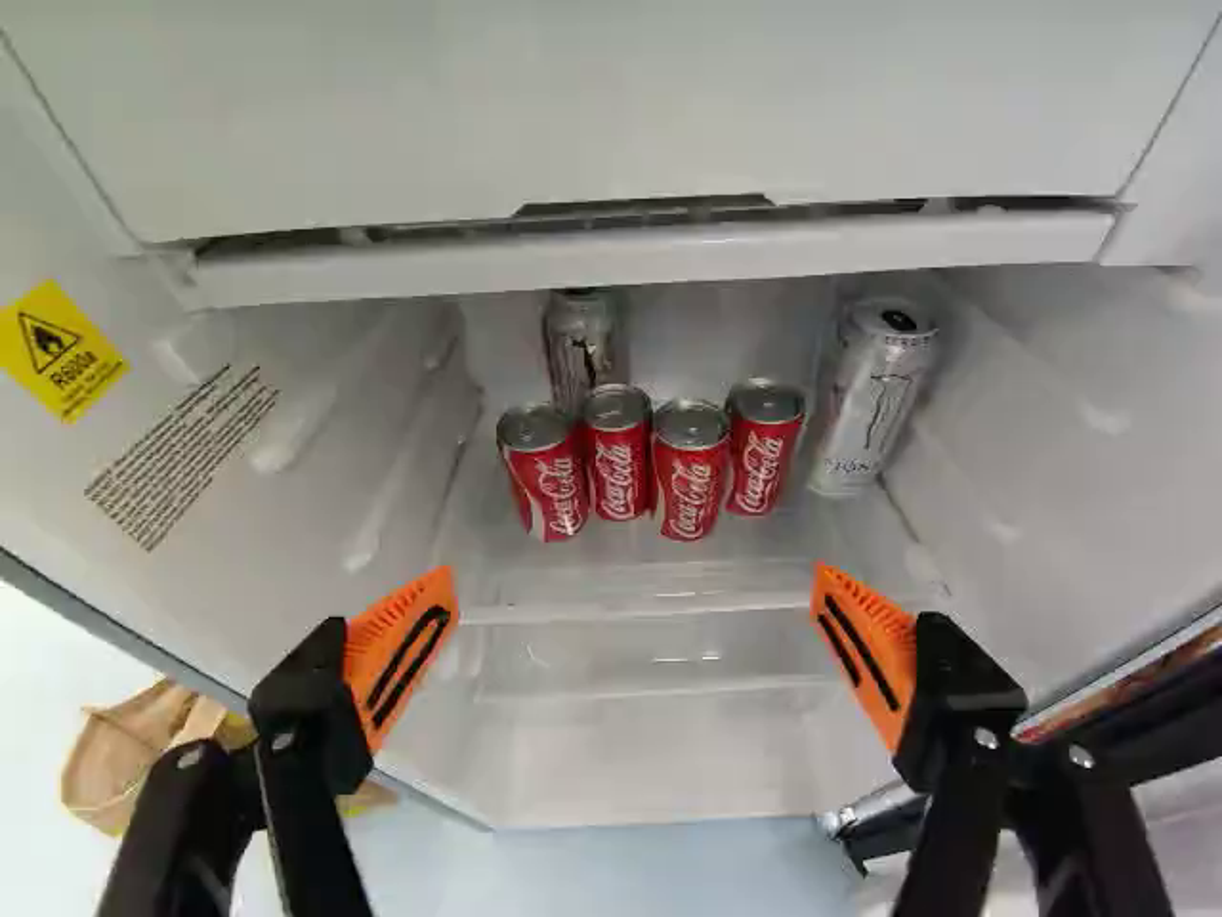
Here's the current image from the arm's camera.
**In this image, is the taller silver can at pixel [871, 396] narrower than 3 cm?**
No

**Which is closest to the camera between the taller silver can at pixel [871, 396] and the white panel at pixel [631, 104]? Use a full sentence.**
Of the taller silver can at pixel [871, 396] and the white panel at pixel [631, 104], nearest the camera position is the white panel.

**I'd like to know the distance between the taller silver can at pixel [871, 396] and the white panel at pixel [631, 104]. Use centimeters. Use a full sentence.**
The taller silver can at pixel [871, 396] and the white panel at pixel [631, 104] sit about 25.3 cm from each other.

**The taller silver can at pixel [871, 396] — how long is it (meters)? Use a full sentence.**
The length of the taller silver can at pixel [871, 396] is about 0.147 m.

